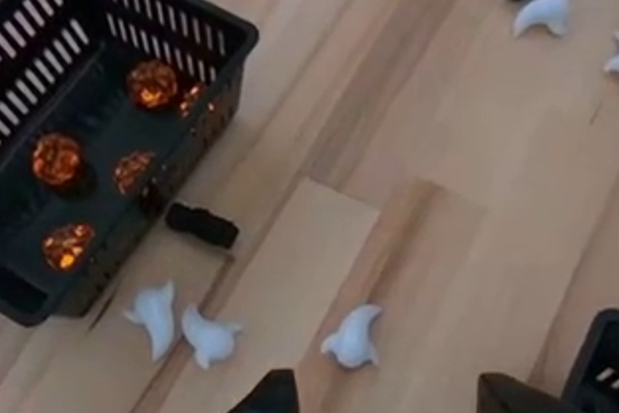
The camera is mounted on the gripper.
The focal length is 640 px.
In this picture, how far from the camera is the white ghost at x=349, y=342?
Roughly 275mm.
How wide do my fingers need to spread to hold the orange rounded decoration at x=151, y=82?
Roughly 25mm.
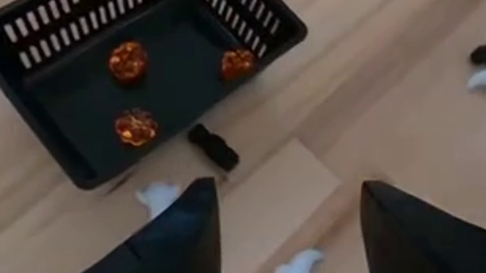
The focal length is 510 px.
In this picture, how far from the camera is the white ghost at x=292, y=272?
Roughly 287mm.
